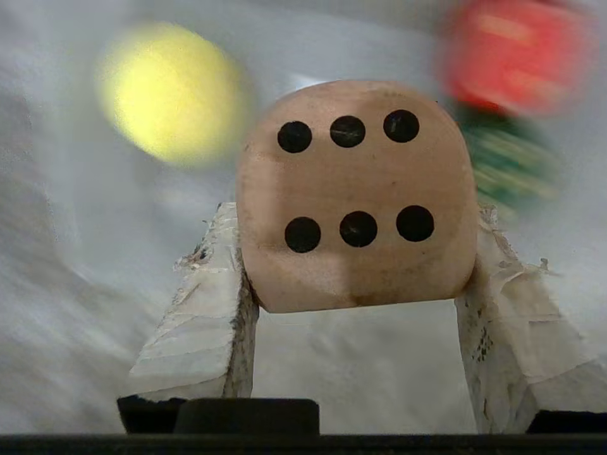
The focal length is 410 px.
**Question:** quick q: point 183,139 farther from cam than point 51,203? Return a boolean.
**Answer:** False

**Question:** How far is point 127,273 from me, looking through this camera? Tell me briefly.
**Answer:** Point 127,273 has a depth from the camera of 32.3 centimeters.

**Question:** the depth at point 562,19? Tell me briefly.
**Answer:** In camera coordinates, point 562,19 has a depth of 18.3 centimeters.

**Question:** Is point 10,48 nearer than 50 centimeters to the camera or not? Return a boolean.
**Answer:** True

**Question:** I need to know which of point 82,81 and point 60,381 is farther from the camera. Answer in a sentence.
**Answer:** Given point 82,81 and point 60,381, the farther one from the lens is point 60,381.

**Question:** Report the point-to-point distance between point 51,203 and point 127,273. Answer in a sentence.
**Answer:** Measured point to point, point 51,203 and point 127,273 are 7.3 centimeters apart.

